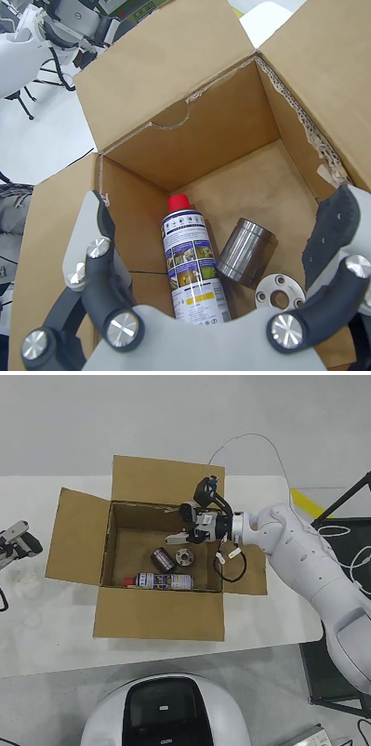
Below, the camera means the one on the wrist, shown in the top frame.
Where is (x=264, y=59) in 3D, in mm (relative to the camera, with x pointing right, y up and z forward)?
(76, 125, 200)

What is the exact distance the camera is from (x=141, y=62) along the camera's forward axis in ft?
0.88

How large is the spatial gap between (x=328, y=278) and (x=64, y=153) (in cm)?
219.2

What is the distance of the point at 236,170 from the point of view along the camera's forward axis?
351 millimetres

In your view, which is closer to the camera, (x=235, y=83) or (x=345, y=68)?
(x=345, y=68)

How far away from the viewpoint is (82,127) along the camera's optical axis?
1981 millimetres

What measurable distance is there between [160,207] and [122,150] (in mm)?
111

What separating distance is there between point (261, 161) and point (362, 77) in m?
0.21

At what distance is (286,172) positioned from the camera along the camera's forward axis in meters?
0.30

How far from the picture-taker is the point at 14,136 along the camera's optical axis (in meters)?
2.68

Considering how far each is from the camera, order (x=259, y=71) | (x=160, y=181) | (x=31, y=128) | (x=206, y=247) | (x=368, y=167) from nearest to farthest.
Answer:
(x=368, y=167), (x=259, y=71), (x=206, y=247), (x=160, y=181), (x=31, y=128)

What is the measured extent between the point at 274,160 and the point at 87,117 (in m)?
0.27

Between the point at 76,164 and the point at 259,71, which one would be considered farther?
the point at 76,164

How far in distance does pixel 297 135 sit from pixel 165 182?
229 millimetres

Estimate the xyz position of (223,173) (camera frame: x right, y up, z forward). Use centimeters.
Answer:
(6.0, 2.1, 36.4)

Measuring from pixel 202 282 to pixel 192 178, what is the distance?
17.6 cm

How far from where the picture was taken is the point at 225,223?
32.8 cm

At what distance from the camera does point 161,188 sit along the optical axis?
1.267ft

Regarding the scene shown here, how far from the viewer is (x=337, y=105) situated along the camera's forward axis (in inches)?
5.24

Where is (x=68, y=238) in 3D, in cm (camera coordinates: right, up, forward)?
(-12.9, -5.7, 25.2)

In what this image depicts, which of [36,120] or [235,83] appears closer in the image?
[235,83]

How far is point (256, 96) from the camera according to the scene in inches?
10.04

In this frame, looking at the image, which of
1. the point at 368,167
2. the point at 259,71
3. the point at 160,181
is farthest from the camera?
the point at 160,181
